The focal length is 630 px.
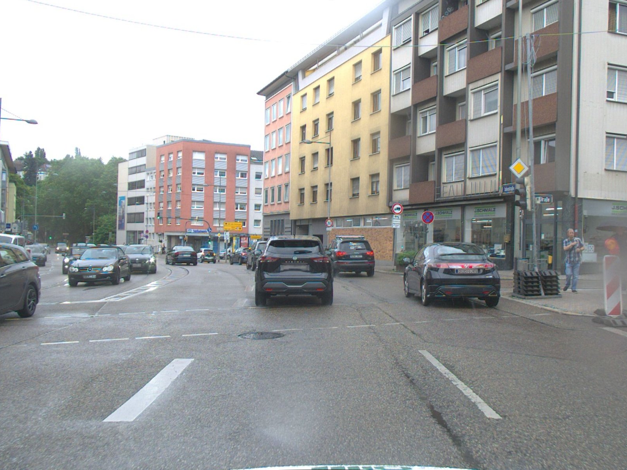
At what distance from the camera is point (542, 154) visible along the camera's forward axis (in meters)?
29.0

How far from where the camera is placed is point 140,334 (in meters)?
10.3

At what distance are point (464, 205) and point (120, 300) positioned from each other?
22783 mm

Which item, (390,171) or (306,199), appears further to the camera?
(306,199)

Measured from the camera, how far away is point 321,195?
53.3 m

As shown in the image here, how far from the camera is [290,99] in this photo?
6370 centimetres

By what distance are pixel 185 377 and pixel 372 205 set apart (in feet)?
124

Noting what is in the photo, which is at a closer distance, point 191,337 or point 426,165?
point 191,337

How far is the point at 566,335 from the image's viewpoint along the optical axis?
9865 mm

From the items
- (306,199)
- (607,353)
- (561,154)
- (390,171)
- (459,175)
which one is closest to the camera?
(607,353)

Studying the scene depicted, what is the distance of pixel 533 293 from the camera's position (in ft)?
52.7

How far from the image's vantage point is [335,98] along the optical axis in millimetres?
51079

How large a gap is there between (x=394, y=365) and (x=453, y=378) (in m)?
0.89

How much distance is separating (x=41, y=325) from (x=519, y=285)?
453 inches

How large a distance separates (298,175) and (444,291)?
46028mm

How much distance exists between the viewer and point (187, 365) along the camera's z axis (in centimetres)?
766

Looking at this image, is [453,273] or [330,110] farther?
[330,110]

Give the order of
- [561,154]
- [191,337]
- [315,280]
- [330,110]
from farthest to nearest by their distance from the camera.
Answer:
1. [330,110]
2. [561,154]
3. [315,280]
4. [191,337]

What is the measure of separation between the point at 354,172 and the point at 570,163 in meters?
21.8

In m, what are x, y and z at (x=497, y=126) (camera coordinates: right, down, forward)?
(9.07, -5.13, 31.05)

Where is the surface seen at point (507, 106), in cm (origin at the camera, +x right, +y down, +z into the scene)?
(952, -600, 3075)

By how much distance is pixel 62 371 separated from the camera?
292 inches

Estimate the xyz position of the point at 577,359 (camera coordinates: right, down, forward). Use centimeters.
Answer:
(336, 151, 798)
